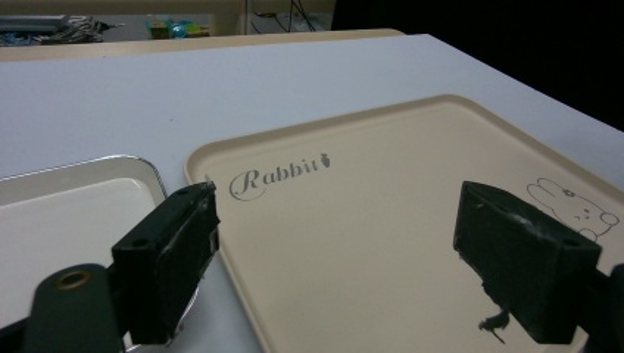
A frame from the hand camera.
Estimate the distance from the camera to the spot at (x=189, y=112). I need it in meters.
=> 0.333m
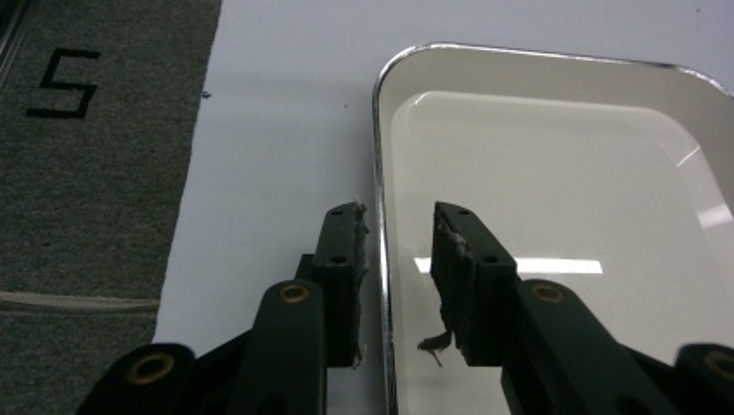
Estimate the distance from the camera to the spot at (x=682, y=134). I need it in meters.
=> 0.166m
